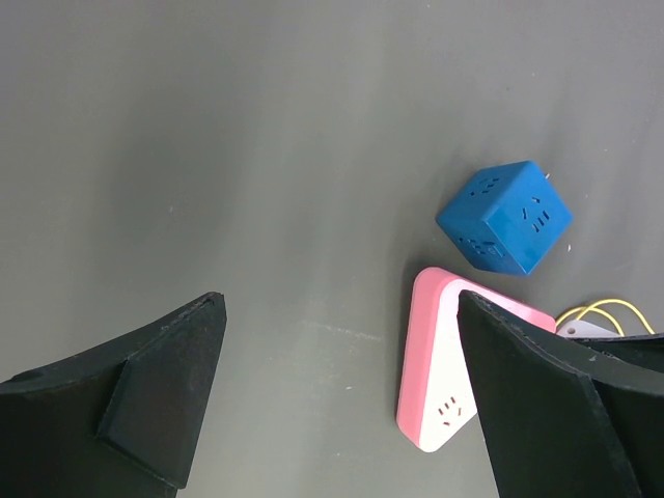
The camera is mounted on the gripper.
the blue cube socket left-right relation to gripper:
right
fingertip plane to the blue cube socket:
11.2 cm
